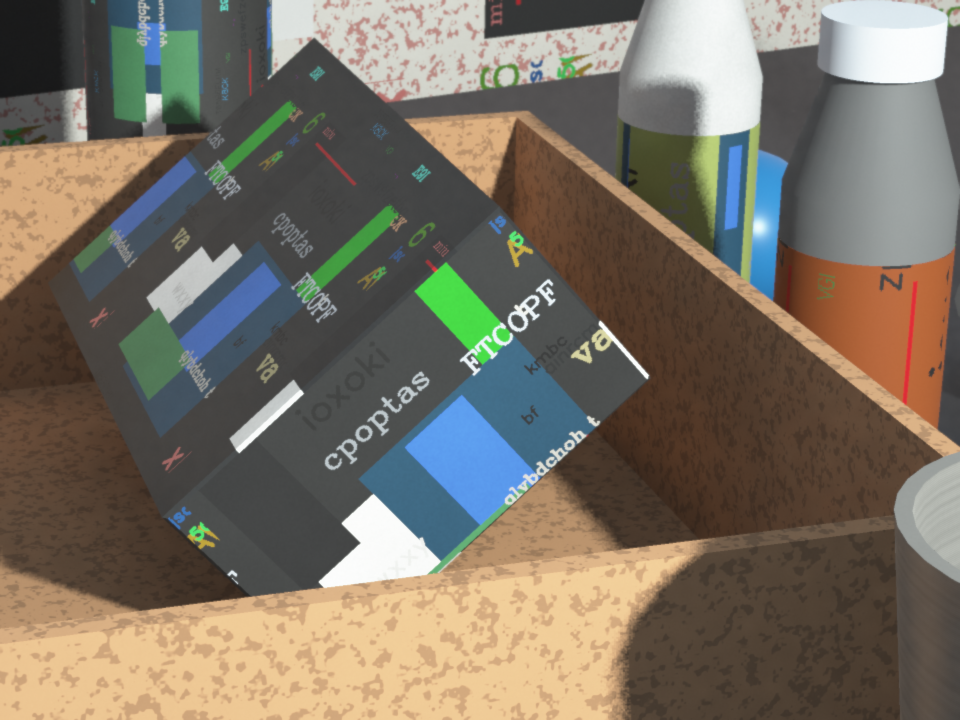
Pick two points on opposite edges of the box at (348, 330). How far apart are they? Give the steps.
Actual span ≈ 9.9 cm
Opposite edges: (157, 507), (491, 199)
Apparent span = √((491 − 157)² + (507 − 199)²) = 454 px
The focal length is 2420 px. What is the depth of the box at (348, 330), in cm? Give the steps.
Depth = focal length × actual span / apparent span = 2420 × 9.9 / 454 = 52.8 cm
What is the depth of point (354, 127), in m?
0.604
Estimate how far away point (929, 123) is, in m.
0.578
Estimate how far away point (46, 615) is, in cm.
57.6
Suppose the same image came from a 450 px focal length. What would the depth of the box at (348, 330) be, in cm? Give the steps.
Depth = focal length × actual span / apparent span = 450 × 9.9 / 454 = 9.8 cm
